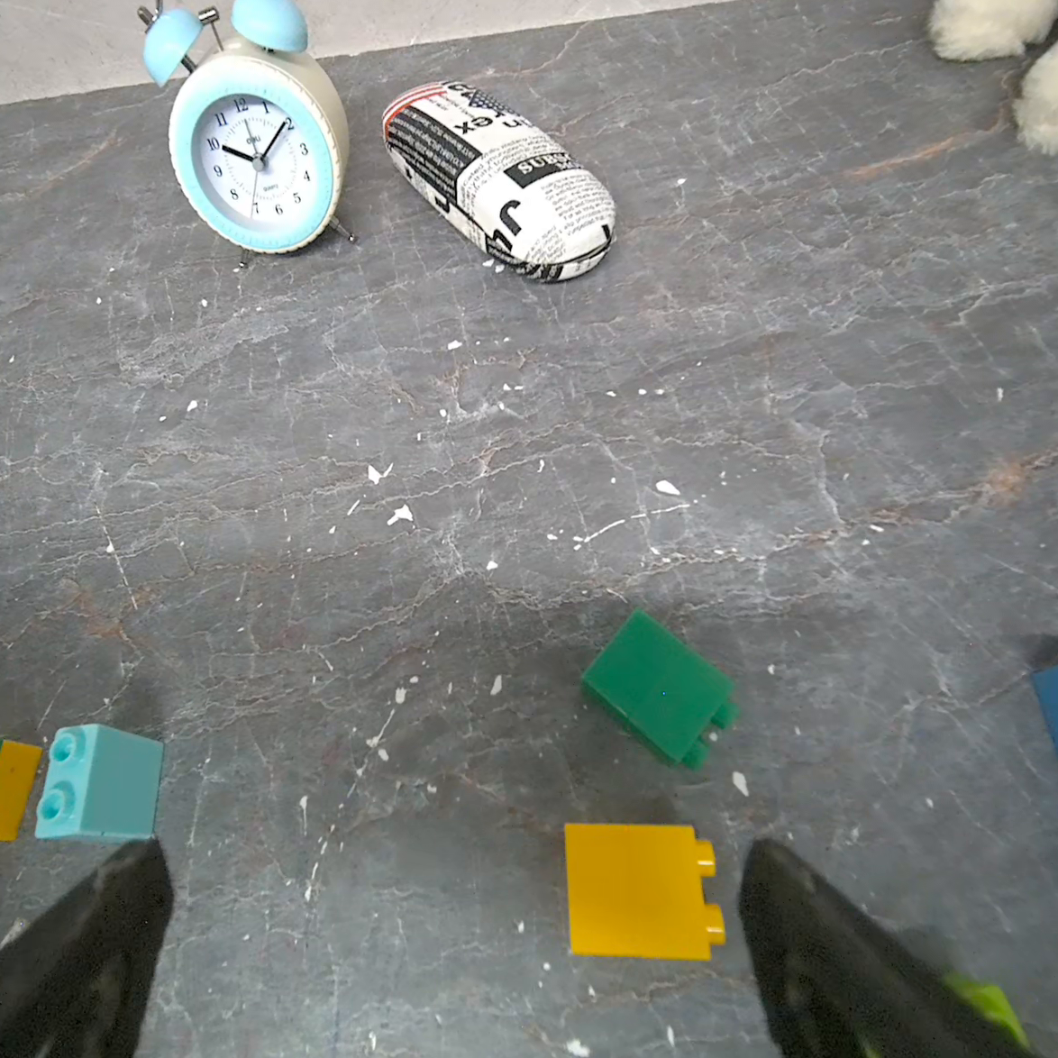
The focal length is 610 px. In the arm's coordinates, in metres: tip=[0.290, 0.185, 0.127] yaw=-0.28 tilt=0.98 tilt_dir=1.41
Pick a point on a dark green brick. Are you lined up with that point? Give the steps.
Dark green brick: at (652, 683)
Spot straight below the gripper: (524, 880)
Error right in the picture ≈ 0.045 m
Error up in the picture ≈ 0.054 m
Picture right, in the arm's axes = (cos(yaw), sin(yaw)) = (cos(-0.28), sin(-0.28)) = (0.961, -0.276)
Picture up, in the arm's axes = (-sin(yaw), cos(yaw)) = (0.276, 0.961)
Move = error right × picture right + error up × picture up = 0.045 × (0.961, -0.276) + 0.054 × (0.276, 0.961) = (0.058, 0.039) m
New position = tip + move = (0.290, 0.185) + (0.058, 0.039) = (0.348, 0.224) m
Length of the move = √(0.058² + 0.039²) = 0.070 m
Lined up (within 0.02 m)? 0.070 ≥ 0.02, so no
